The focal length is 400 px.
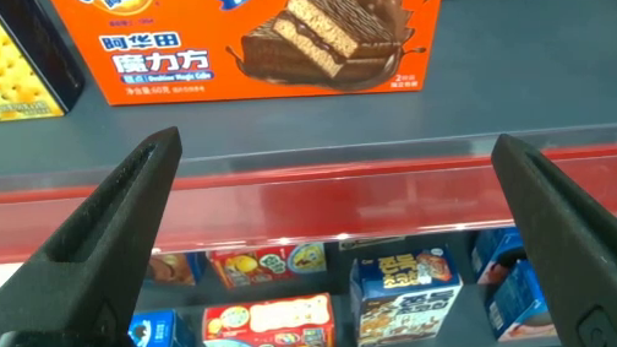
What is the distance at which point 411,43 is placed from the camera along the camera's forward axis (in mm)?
186

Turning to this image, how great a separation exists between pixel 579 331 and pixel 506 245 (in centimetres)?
40.7

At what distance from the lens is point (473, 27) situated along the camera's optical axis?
0.236 metres

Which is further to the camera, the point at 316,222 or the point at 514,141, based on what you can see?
the point at 316,222

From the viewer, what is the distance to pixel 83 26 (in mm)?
177

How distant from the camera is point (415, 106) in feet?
0.652

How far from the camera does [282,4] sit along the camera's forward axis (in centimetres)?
17.1

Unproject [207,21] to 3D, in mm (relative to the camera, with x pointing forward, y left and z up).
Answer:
(176, 45, 67)

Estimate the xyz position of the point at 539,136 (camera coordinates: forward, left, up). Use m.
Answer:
(0.184, -0.106, 0.017)

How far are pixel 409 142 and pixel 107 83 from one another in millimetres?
152

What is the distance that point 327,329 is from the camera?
0.431 metres

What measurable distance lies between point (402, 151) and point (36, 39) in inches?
7.14

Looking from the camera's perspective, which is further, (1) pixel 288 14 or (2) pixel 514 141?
(1) pixel 288 14

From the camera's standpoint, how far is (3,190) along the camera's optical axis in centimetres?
18.6

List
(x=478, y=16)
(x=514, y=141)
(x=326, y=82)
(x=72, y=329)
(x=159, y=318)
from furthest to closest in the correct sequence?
1. (x=159, y=318)
2. (x=478, y=16)
3. (x=326, y=82)
4. (x=514, y=141)
5. (x=72, y=329)

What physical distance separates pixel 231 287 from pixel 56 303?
0.476 meters

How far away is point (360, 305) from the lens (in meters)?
0.396
